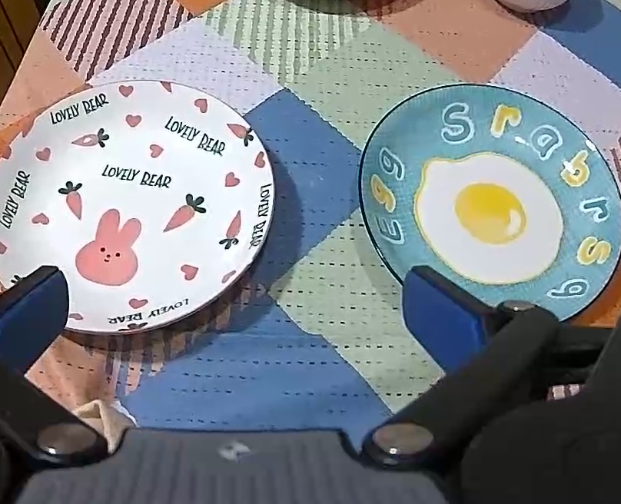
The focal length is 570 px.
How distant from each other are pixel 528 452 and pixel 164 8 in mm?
482

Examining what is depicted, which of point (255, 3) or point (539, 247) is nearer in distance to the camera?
point (539, 247)

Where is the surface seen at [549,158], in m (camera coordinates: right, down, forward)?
(0.166, -0.058, 0.370)

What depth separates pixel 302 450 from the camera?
2.71 inches

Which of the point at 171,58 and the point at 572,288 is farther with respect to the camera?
the point at 171,58

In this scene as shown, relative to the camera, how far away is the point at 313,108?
405 mm

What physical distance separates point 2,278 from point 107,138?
0.393ft

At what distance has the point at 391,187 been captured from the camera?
1.155ft

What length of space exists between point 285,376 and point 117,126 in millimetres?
196

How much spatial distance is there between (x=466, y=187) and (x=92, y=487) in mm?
336

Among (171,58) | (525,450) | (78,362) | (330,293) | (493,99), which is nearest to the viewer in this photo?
(525,450)

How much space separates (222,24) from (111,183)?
0.188 metres

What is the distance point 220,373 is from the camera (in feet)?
0.990

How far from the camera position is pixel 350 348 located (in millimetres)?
317

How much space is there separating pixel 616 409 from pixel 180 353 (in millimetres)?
262

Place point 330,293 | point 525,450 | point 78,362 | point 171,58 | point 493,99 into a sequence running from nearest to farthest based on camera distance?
point 525,450 → point 78,362 → point 330,293 → point 493,99 → point 171,58

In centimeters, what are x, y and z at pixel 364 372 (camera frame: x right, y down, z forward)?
(3.1, 6.7, 31.1)

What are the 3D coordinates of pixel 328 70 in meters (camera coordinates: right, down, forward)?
(0.016, -0.139, 0.427)

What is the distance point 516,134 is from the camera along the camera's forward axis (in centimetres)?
37.5

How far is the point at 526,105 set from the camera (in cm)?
37.5

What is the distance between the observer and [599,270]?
1.046ft

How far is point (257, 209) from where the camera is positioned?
32.7 cm

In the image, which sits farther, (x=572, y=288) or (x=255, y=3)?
(x=255, y=3)
